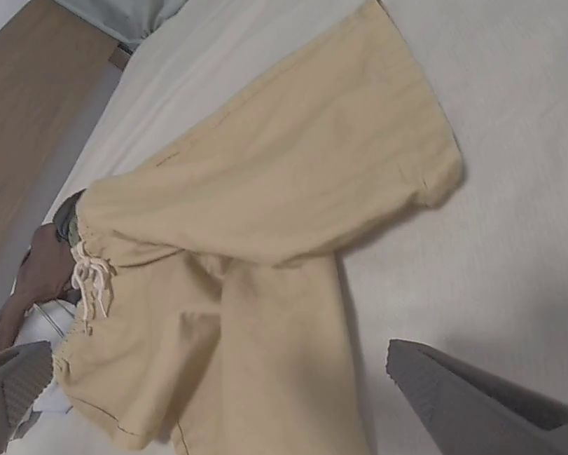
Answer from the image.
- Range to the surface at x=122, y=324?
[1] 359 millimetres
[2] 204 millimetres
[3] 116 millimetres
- 1
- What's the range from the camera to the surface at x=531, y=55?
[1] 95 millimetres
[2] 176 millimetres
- 2
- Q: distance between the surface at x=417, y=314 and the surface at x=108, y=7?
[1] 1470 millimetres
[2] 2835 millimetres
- 1
